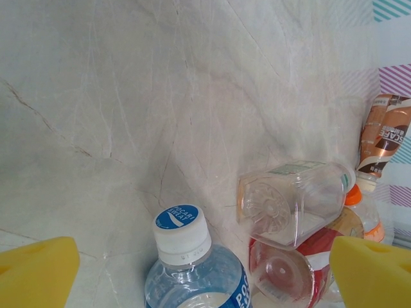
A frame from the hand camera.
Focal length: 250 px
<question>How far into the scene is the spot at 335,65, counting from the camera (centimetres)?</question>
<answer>33 centimetres.</answer>
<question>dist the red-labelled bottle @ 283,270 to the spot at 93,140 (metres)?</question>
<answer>0.19 metres.</answer>
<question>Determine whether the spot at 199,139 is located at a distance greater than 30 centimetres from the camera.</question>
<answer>No.</answer>
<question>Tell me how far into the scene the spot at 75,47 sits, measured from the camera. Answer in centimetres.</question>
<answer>12 centimetres.</answer>
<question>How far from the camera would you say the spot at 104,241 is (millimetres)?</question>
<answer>147 millimetres.</answer>
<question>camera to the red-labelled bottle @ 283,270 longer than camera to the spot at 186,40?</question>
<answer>Yes.</answer>
